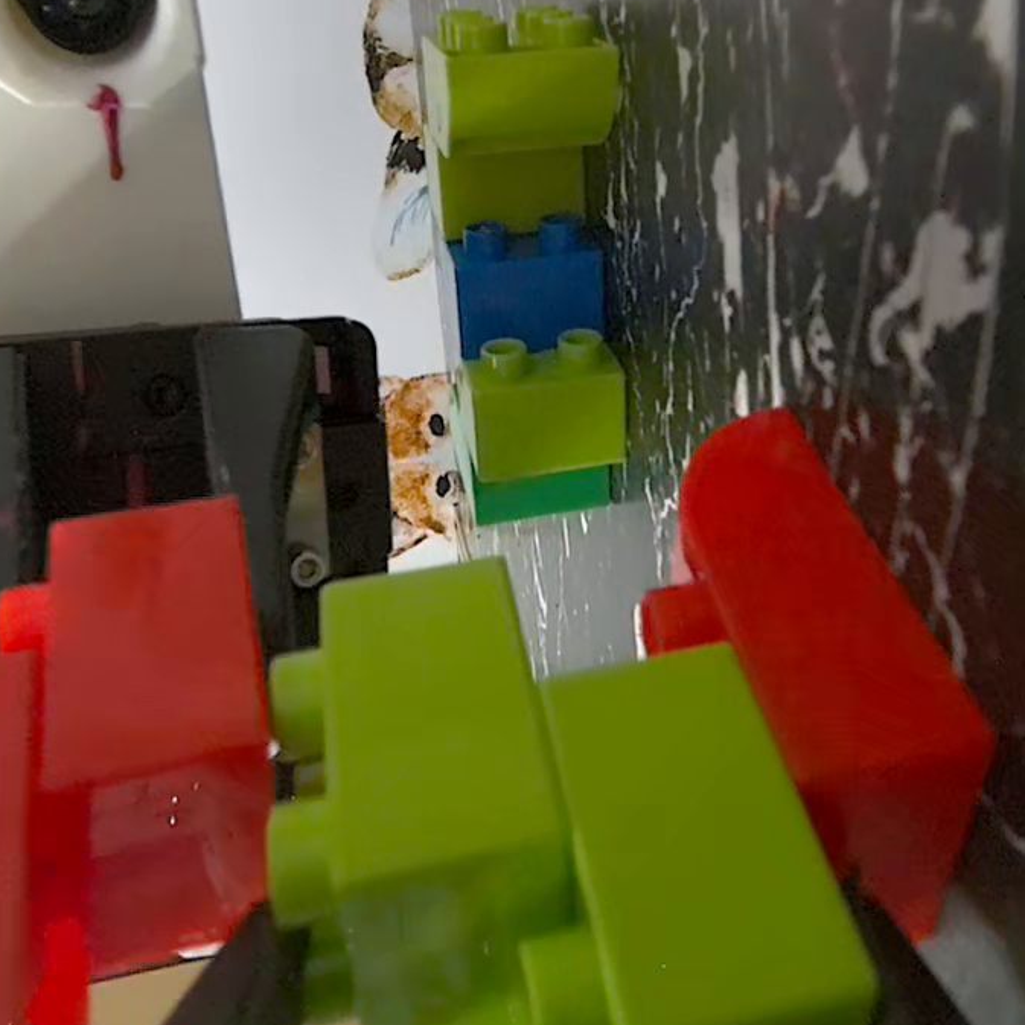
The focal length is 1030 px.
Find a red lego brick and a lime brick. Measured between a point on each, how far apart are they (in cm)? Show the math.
Red lego brick: pixel (876, 718), depth ≈ 8.9 cm
Lime brick: pixel (702, 996), depth ≈ 7.2 cm
Difference in the image plane ≈ 2.1 cm
Depth difference = 8.9 - 7.2 = 1.7 cm
Distance = √(difference in the image plane² + depth difference²) = √(2.1² + 1.7²) = 2.7 cm
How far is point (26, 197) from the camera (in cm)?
17.3
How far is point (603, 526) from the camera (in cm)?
24.3
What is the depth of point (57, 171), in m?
0.173
